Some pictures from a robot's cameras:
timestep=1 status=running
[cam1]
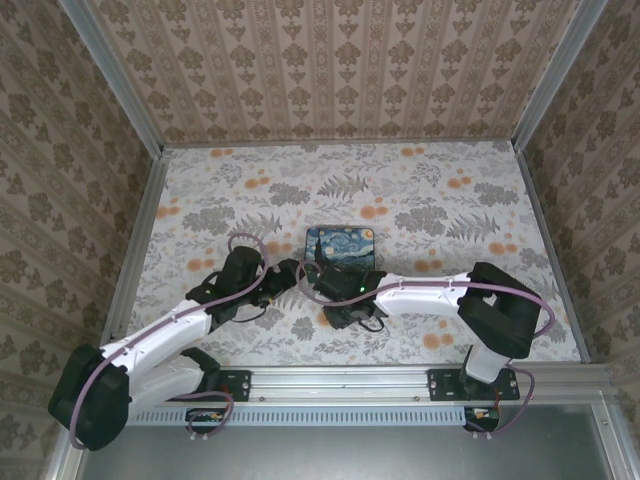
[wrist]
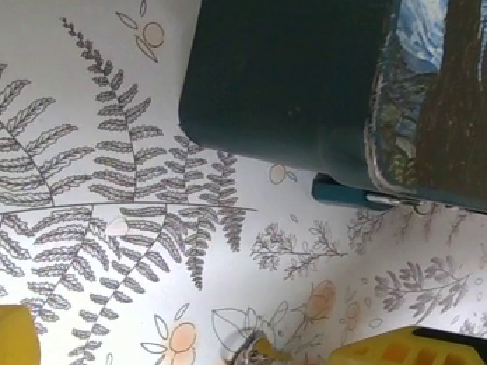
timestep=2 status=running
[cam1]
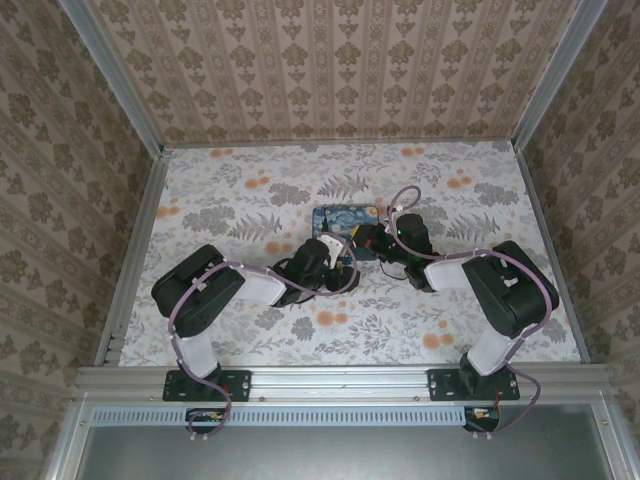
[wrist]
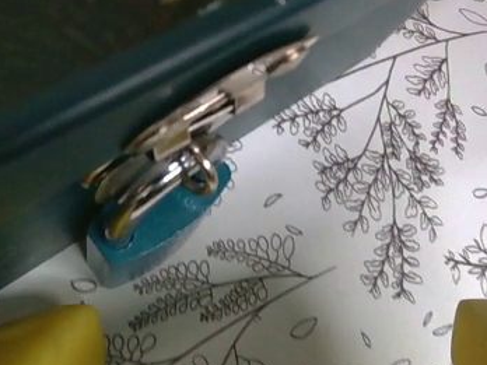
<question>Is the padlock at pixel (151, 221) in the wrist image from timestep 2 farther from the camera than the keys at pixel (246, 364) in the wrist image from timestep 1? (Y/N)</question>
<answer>N</answer>
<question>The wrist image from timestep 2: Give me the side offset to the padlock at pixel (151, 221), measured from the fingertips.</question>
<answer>Left by 0.020 m</answer>
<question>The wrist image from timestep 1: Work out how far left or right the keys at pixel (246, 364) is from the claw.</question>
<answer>Left by 0.010 m</answer>
